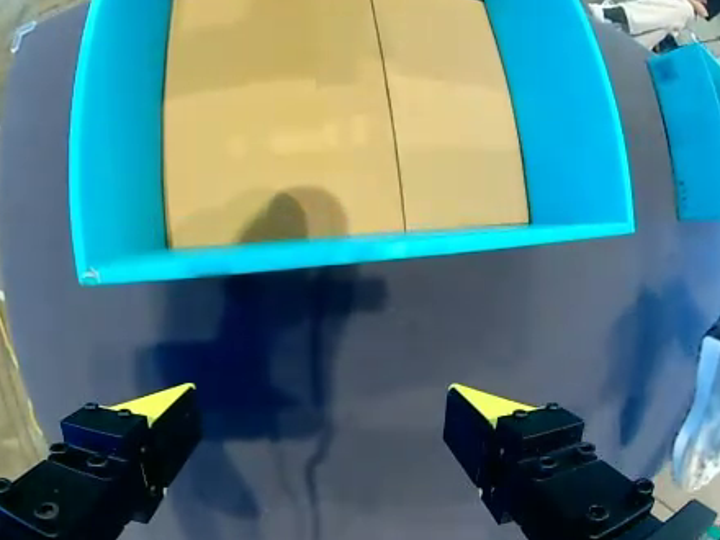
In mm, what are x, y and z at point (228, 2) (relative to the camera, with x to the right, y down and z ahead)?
(-125, -270, 252)

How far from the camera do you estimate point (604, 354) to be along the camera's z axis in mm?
392

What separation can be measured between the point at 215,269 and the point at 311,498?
31.0 centimetres

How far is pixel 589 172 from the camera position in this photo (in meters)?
0.24

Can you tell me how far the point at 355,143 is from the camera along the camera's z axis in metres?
0.29

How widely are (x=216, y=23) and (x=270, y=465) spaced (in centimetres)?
45.2

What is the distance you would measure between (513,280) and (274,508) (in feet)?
1.19

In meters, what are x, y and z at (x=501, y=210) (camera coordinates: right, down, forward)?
(0.145, -0.059, 0.329)

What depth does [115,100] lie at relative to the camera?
164mm

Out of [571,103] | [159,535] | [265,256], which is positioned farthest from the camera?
[159,535]

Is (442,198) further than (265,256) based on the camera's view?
Yes

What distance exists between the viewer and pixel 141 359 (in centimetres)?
27.4

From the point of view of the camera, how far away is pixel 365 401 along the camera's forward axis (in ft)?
1.06

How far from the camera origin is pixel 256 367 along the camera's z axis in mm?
298

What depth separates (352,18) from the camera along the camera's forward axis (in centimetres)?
28.0

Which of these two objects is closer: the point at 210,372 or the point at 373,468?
the point at 210,372

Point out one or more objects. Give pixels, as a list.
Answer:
- box (344, 244)

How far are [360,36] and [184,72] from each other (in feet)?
0.57
